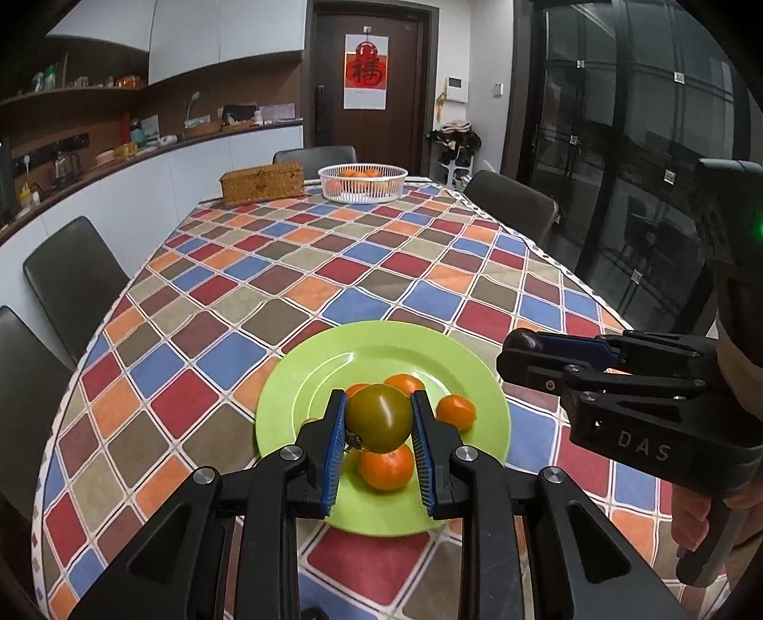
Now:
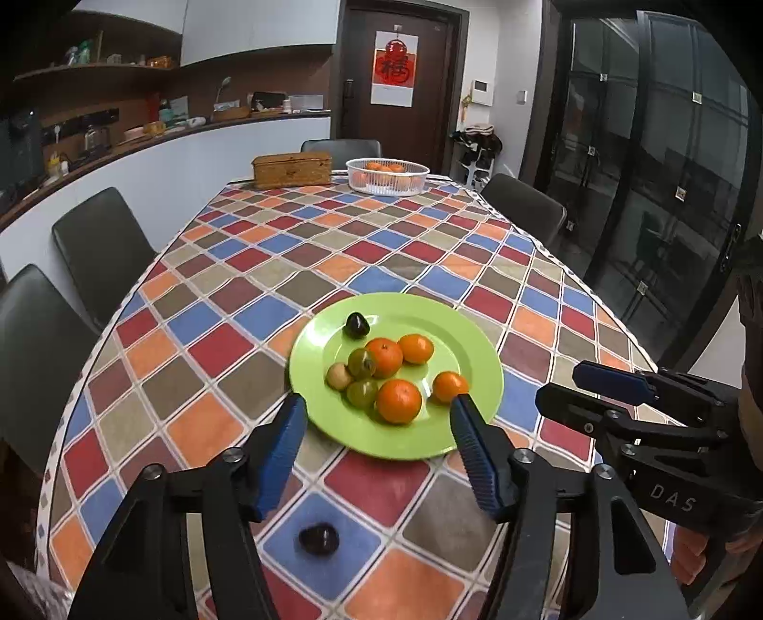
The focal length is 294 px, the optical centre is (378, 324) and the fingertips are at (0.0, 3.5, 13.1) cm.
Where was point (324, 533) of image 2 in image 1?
[312, 617]
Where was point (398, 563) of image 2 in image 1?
out of view
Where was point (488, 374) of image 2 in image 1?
[491, 414]
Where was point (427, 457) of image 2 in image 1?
[425, 530]
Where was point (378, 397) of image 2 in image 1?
[362, 459]
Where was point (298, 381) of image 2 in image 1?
[267, 441]
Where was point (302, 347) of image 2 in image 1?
[271, 397]
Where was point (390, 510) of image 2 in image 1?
[386, 587]
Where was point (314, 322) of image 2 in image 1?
[283, 363]
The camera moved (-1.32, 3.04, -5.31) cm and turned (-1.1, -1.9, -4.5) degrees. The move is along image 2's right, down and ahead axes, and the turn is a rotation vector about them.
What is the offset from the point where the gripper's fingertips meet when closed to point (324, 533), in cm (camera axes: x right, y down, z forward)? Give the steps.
In image 1: (312, 617)
Lens distortion: too large to triangulate
Estimated depth ≈ 16.1 cm
Right of the camera ≈ -3.7 cm
Down from the camera ≈ 14.3 cm
Offset = (right, down, depth) - fingertips = (-3.7, 14.3, 16.1) - (0.0, 3.5, 13.1) = (-3.7, 10.8, 3.0) cm
Would the fingertips close on that exact spot? no
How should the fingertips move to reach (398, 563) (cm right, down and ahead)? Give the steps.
In image 1: out of view, so can't triangulate
Estimated depth ≈ 16.1 cm
Right of the camera ≈ 1.5 cm
Down from the camera ≈ 17.4 cm
Offset = (right, down, depth) - fingertips = (1.5, 17.4, 16.1) - (0.0, 3.5, 13.1) = (1.5, 13.9, 3.0) cm
Would the fingertips close on that exact spot? no
